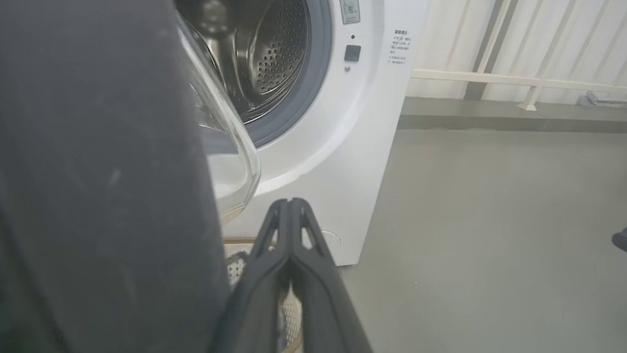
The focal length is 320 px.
**Question:** With the steel perforated drum @ column 260, row 42 as zero, what's the depth of the white railing @ column 529, row 24?
Options: 23 in | 50 in
**Answer:** 23 in

**Question:** With point column 368, row 314 as zero, what's the depth of point column 426, row 102?
Options: 36 in | 63 in
**Answer:** 36 in

**Question:** With point column 362, row 25 as zero, what's the depth of point column 568, row 180?
Options: 19 in | 46 in | 29 in
**Answer:** 29 in

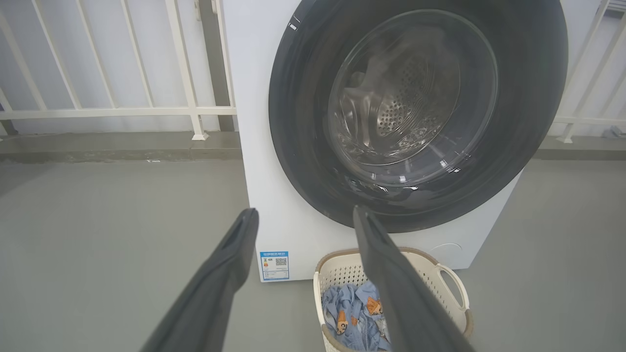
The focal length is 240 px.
**Question:** With point column 344, row 89 as zero, what's the depth of point column 65, row 287? No need to be exact.
**Answer:** 7 in

**Question:** With point column 298, row 28 as zero, what's the depth of the white railing @ column 122, row 112?
Options: 19 in | 30 in
**Answer:** 30 in

